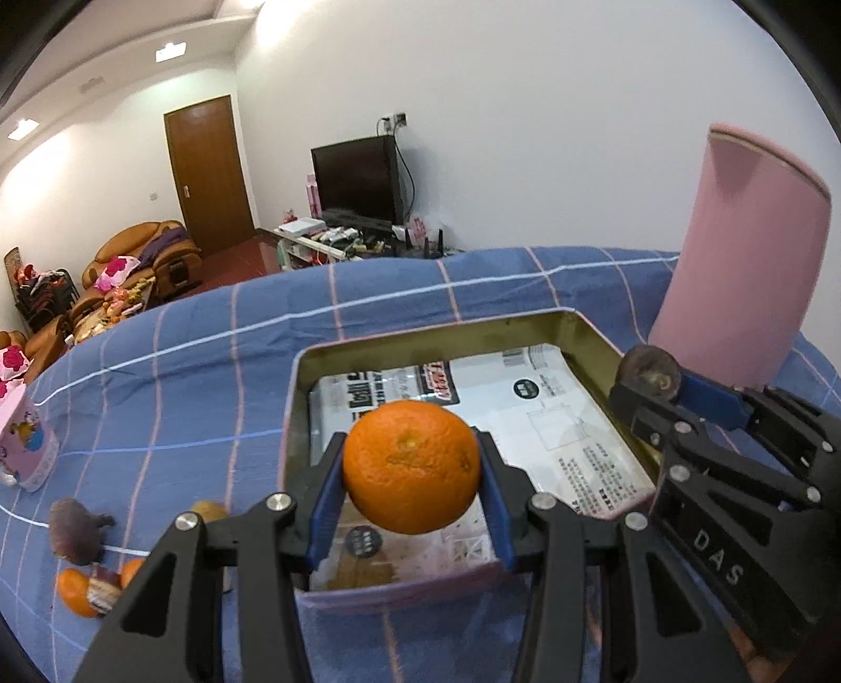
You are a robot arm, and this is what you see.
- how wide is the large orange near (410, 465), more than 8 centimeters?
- No
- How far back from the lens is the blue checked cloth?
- 21.5 centimeters
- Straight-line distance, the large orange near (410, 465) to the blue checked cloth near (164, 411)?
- 24.8 centimeters
